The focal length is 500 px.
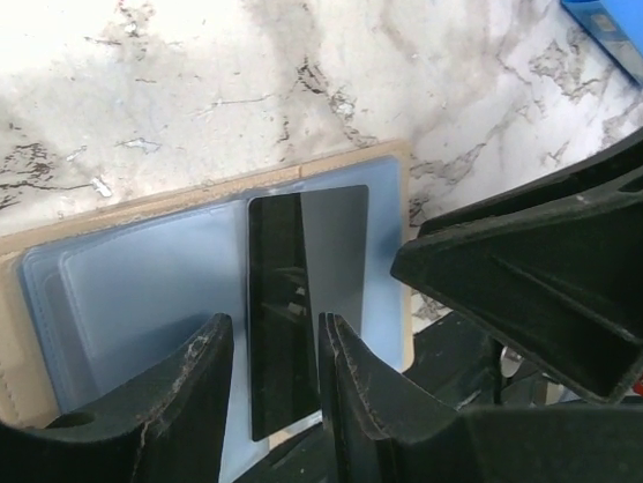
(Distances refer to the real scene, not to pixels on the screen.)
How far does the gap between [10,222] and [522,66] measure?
23.7cm

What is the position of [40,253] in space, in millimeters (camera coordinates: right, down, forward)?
(-68, 3, 118)

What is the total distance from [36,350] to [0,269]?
23 millimetres

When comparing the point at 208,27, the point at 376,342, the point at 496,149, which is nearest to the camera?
the point at 208,27

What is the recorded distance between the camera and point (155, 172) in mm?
137

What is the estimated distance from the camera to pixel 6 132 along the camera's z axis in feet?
0.364

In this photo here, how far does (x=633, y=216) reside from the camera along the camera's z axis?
0.444ft

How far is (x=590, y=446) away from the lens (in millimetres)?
33

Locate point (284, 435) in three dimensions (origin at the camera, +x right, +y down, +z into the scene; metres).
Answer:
(-0.014, 0.071, 0.180)

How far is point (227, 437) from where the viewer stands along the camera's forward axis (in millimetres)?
160

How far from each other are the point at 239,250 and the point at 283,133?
0.136 ft

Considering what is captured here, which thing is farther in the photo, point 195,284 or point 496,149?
point 496,149

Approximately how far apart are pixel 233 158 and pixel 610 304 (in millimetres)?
118

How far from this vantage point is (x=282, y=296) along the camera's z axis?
0.166 m

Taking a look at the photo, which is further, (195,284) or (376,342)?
(376,342)

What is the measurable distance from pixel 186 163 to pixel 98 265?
0.125 feet

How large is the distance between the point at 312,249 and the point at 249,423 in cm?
6.3

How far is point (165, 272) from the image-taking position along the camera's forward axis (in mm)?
138

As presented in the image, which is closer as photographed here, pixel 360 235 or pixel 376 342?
pixel 360 235

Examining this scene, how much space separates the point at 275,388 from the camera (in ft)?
0.559

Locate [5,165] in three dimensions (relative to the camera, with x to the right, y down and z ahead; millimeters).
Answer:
(-73, -17, 112)

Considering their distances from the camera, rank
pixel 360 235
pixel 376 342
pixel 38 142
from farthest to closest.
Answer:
pixel 376 342 → pixel 360 235 → pixel 38 142

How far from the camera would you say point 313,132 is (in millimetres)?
173
